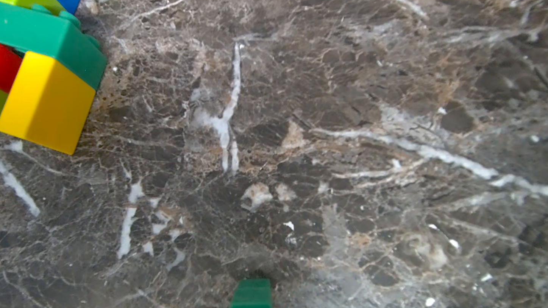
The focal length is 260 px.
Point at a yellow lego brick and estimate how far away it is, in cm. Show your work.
Location: (48, 103)
Edge pixels: (34, 142), (62, 65)
Apparent span = sqrt((62 - 34)^2 + (142 - 65)^2) = 82 px
Physical span ≈ 3.8 cm
Distance from the camera = focal length * physical span / apparent span = 260 * 3.8 / 82 = 12.0 cm
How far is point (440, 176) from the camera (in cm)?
13.1
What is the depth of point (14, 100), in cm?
11.8
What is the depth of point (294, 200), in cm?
13.5
